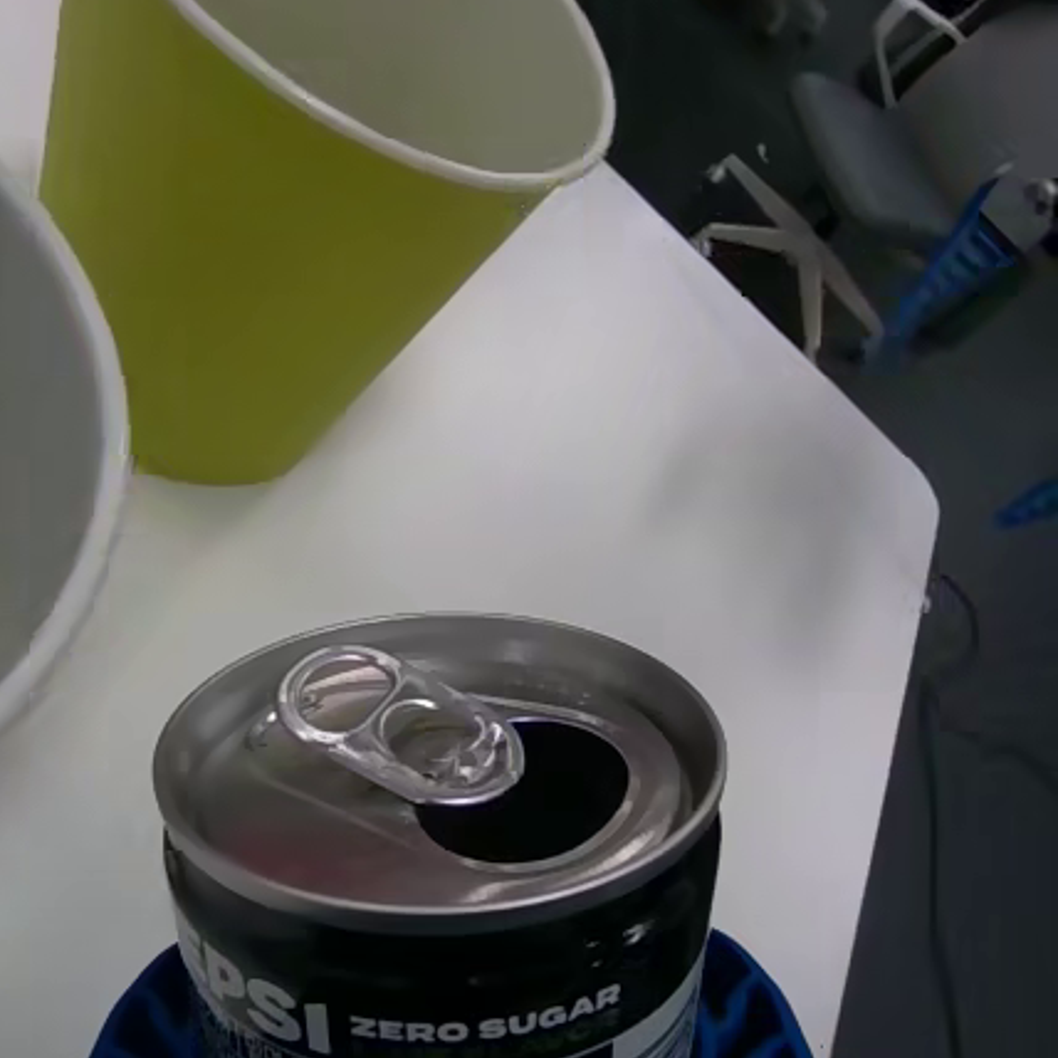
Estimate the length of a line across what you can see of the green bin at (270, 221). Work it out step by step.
Actual size ≈ 21.0 cm
Edges: (45, 153), (604, 153)
Size in pixels = 604 − 45 = 559 px
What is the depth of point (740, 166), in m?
2.698
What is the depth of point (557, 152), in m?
0.387
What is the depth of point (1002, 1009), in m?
1.922
